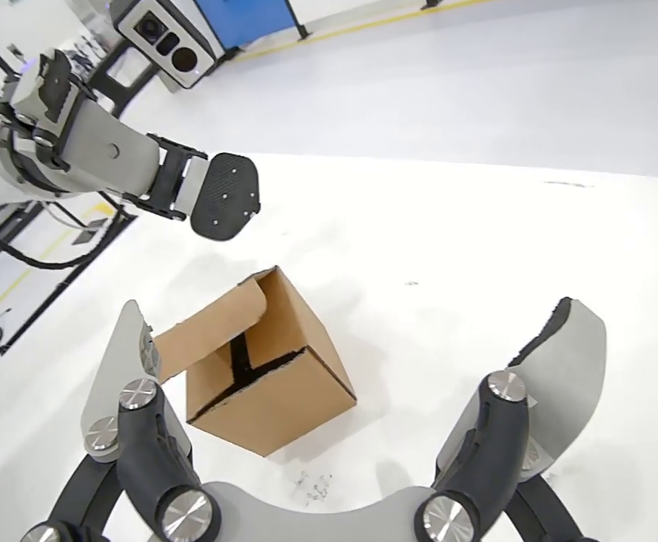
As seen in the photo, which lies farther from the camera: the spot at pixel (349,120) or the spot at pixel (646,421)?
The spot at pixel (349,120)
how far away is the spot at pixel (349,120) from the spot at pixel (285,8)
2.178 m
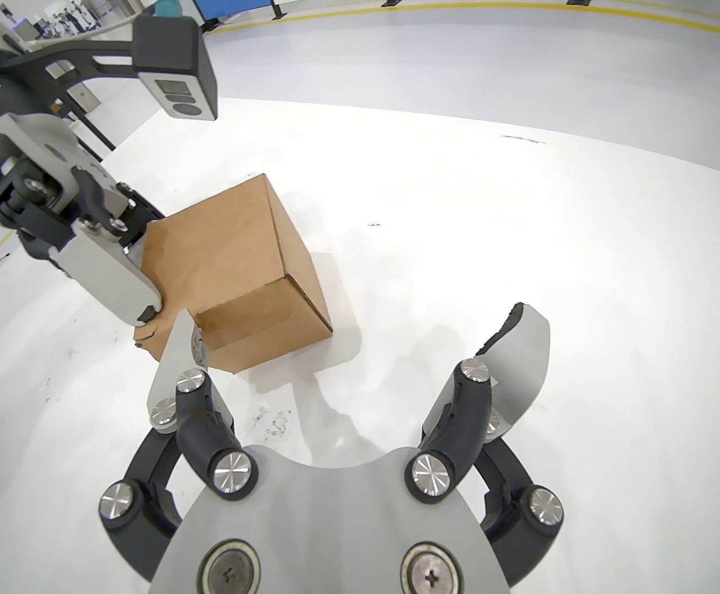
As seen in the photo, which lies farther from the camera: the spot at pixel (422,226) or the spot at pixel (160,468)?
The spot at pixel (422,226)
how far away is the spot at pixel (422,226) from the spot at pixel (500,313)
0.087 m
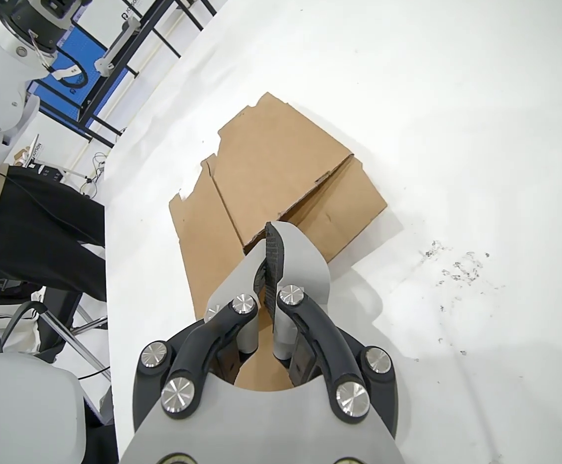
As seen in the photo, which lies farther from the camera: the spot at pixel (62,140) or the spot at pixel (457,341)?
The spot at pixel (62,140)
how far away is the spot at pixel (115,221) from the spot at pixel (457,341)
0.424 m
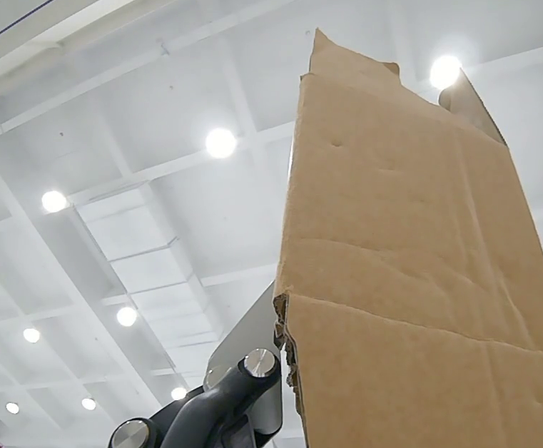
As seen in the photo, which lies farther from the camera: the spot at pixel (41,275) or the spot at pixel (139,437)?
The spot at pixel (41,275)
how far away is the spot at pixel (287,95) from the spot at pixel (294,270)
3.067 m
